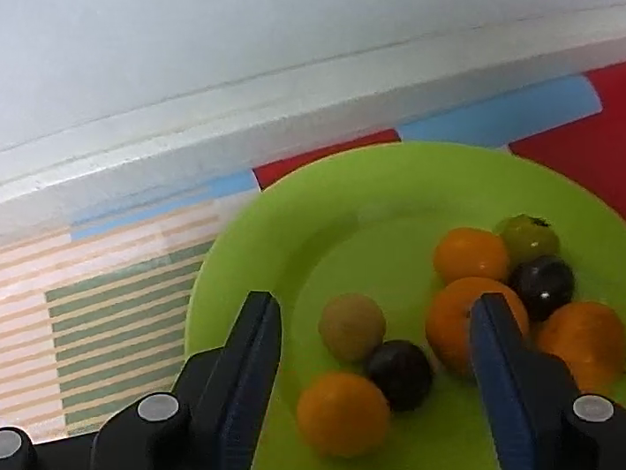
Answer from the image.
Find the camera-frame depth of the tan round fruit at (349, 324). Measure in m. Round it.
0.21 metres.
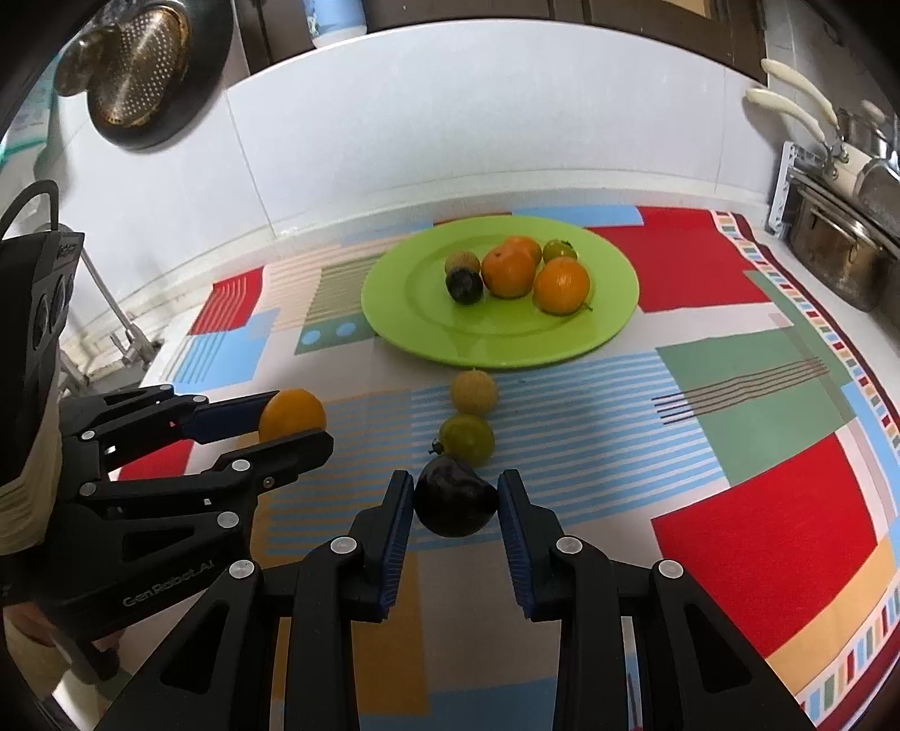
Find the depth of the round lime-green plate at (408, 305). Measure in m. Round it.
0.26 metres.
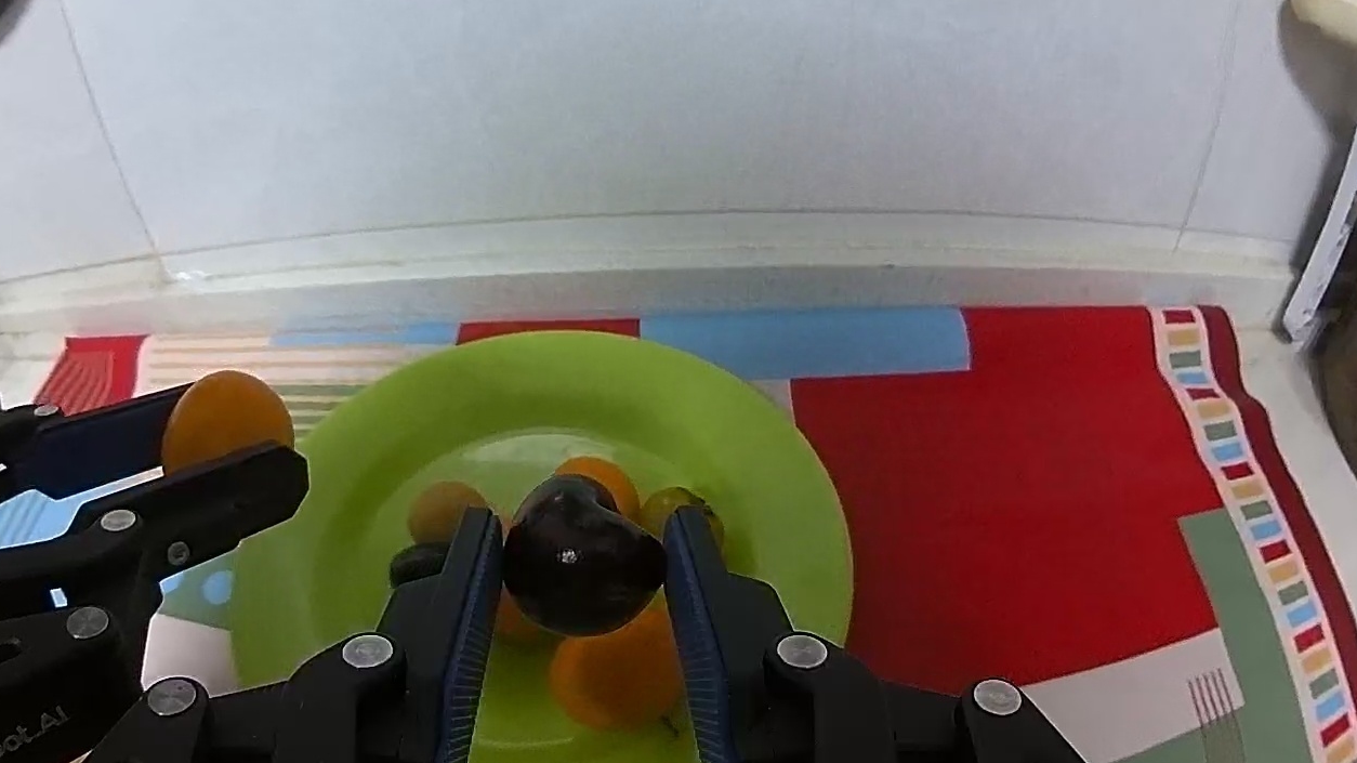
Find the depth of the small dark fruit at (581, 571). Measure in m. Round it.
0.11 metres.
